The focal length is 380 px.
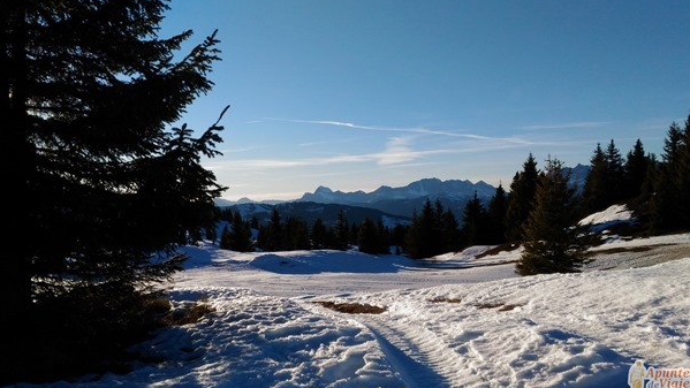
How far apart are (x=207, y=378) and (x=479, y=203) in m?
63.5

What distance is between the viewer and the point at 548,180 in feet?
73.7

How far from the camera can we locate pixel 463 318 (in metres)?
10.1

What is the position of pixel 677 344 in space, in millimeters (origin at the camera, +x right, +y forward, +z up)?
(5778, 6666, -2629)

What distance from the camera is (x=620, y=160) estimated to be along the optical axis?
63.8 meters

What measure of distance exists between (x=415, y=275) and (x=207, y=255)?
77.4ft

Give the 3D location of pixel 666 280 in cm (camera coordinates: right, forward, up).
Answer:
(962, 1151, -260)

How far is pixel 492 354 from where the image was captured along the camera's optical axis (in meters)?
7.08

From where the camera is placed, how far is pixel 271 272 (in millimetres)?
32357

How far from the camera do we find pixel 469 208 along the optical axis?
6447cm

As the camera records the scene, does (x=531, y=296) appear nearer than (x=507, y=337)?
No

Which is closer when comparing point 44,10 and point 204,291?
point 44,10

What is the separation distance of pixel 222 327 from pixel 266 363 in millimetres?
2912

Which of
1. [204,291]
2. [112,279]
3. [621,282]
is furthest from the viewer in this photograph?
[204,291]

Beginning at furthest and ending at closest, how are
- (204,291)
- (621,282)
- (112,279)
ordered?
(204,291) → (621,282) → (112,279)

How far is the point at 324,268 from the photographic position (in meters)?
36.3

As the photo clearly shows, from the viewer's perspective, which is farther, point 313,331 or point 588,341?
point 313,331

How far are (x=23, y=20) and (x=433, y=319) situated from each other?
1119 cm

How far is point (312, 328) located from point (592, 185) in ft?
238

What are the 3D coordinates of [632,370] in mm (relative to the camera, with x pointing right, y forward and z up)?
(4311, 5728, -2647)

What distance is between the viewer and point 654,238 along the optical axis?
34972 mm

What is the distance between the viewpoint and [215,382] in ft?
19.2

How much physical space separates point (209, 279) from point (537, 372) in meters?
23.8
